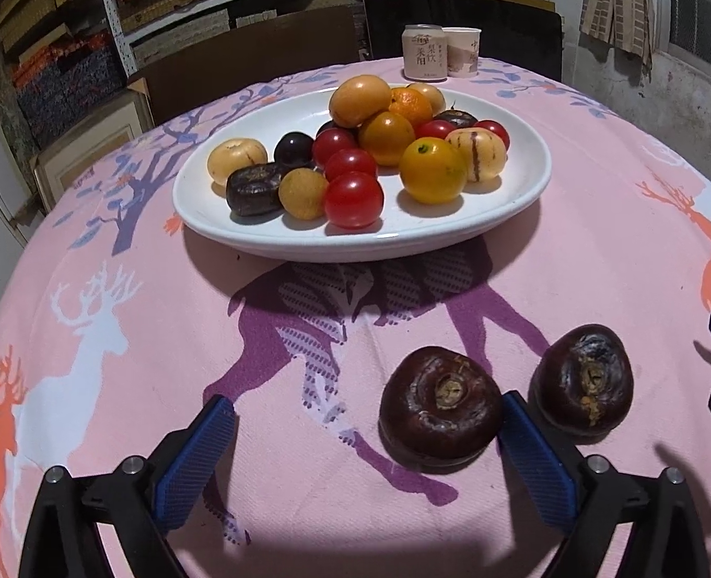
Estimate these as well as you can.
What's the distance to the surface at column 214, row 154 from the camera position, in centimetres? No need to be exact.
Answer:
Measured from the camera, the surface at column 214, row 154 is 19 cm away.
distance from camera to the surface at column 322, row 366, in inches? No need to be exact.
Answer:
Measured from the camera, the surface at column 322, row 366 is 5 in away.
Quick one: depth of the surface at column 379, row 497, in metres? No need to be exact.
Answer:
In this image, the depth of the surface at column 379, row 497 is roughly 0.09 m.
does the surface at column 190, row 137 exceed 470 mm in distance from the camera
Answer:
No
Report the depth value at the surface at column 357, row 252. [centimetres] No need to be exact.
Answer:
The range from the camera to the surface at column 357, row 252 is 13 cm.
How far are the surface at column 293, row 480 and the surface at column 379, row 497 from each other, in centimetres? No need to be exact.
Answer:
The distance of the surface at column 293, row 480 from the surface at column 379, row 497 is about 3 cm.
